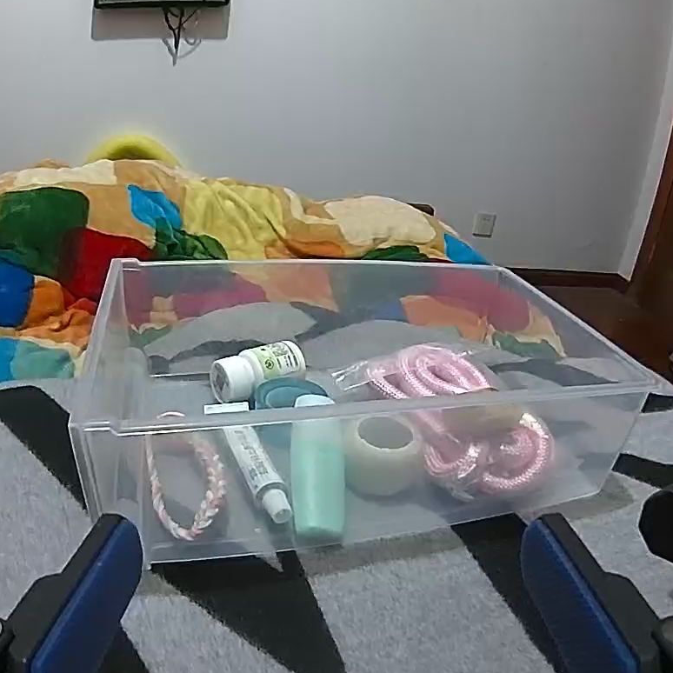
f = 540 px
### With two side-by-side cameras at this spot, which would have the smaller pixel offset between views: the white tube @ (257, 468) or the white pill bottle @ (257, 365)?
the white pill bottle

### Horizontally in the camera view, the space between the white pill bottle @ (257, 365) and the tape roll @ (383, 452) lies on which side of the white pill bottle @ (257, 365), right or left?
right

### In the camera image, is it false that the white tube @ (257, 468) isn't on the tape roll @ (383, 452)'s left?
yes

